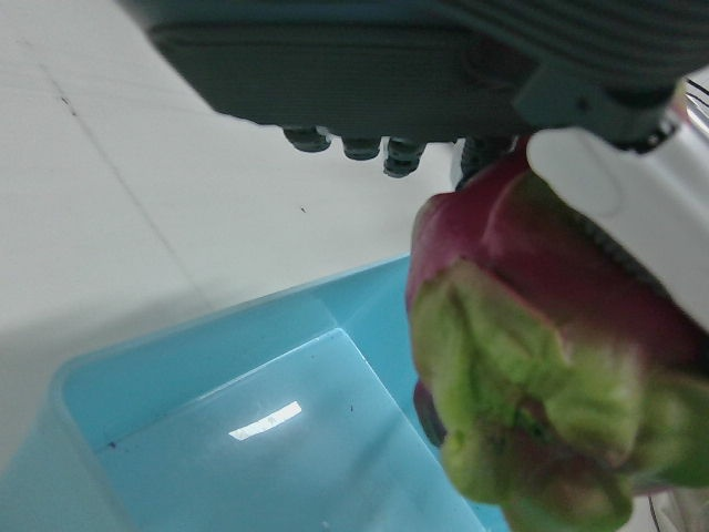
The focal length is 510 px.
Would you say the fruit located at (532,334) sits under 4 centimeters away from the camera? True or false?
false

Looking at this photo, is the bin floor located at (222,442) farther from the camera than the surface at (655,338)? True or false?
true

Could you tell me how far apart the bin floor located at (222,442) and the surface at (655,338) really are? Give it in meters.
0.269 meters

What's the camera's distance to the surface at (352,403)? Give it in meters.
0.408 meters

